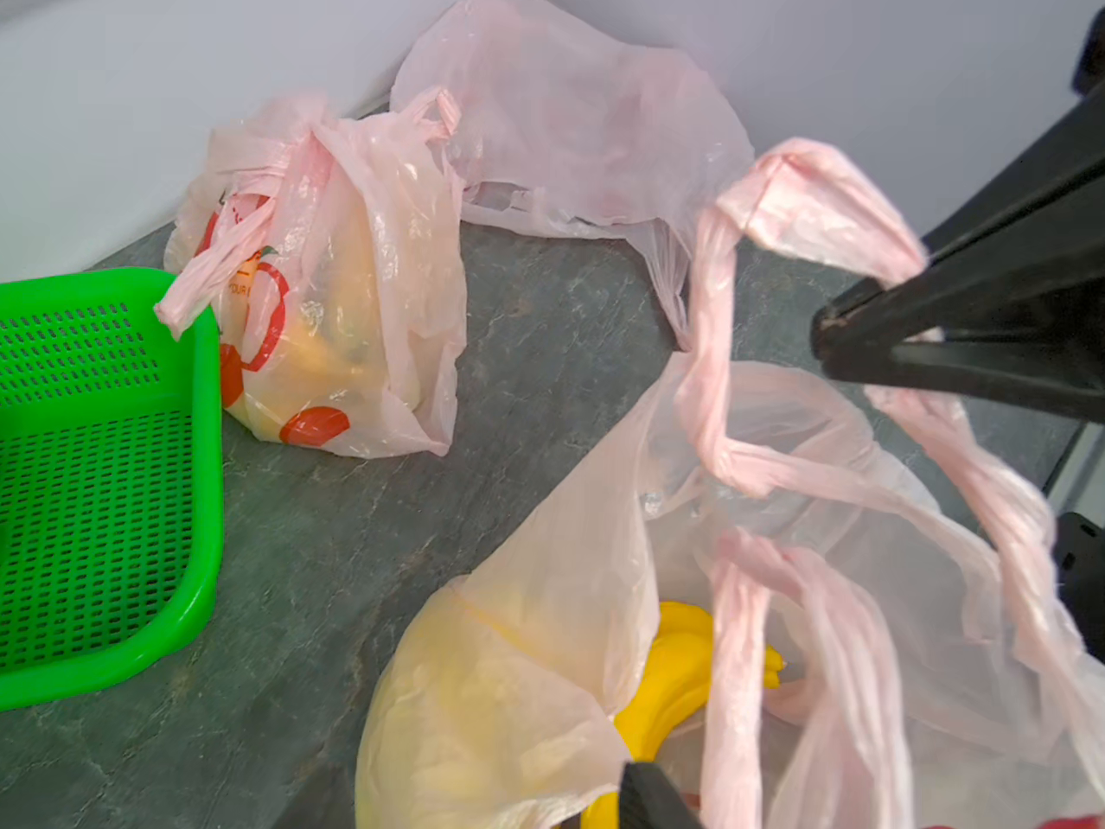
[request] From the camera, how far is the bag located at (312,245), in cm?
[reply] It's about 38.1 centimetres away.
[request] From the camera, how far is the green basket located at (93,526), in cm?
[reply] It's about 41.6 centimetres away.
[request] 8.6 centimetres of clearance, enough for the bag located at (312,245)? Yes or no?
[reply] no
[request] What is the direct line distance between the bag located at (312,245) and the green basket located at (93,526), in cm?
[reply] Estimated: 24.4 centimetres.
